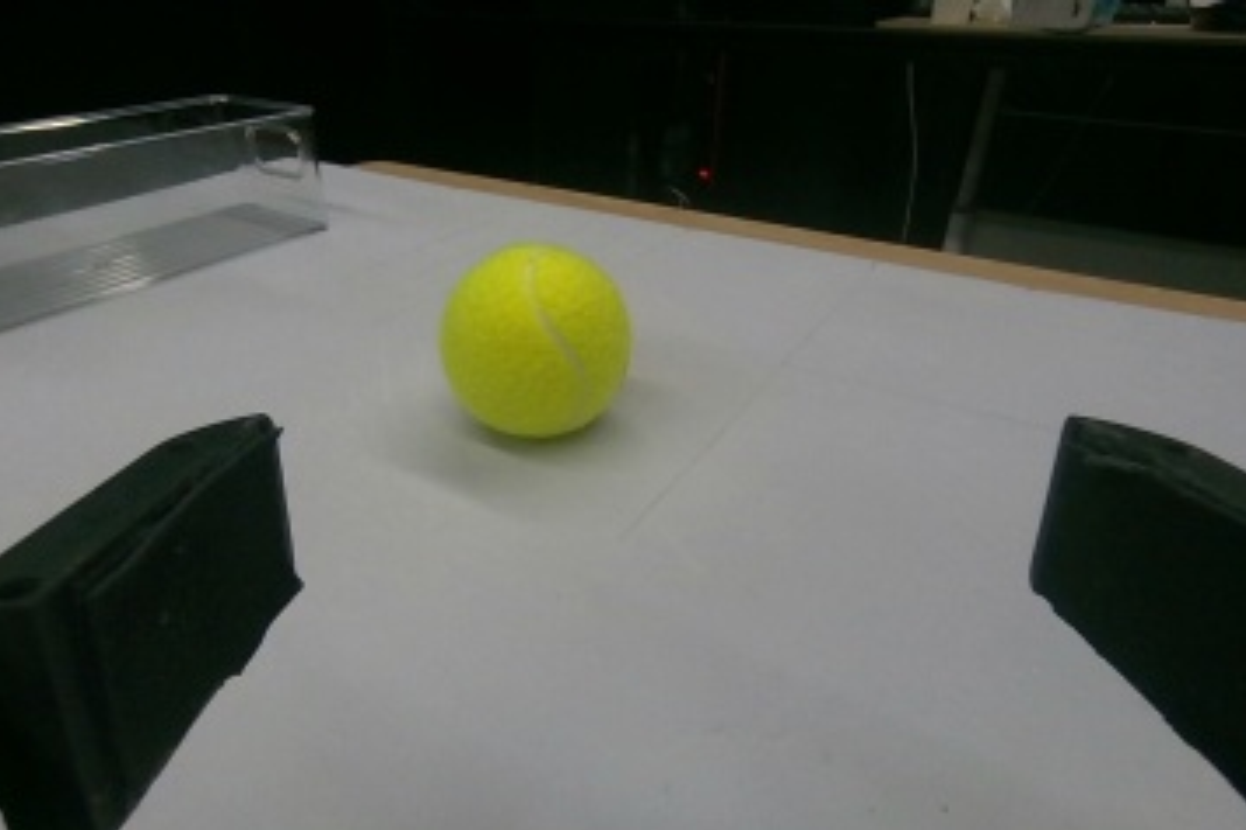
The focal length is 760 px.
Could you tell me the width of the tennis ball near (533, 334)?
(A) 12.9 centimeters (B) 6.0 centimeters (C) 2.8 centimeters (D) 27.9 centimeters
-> (B)
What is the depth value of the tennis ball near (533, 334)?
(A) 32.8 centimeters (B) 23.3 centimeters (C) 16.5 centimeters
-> (B)
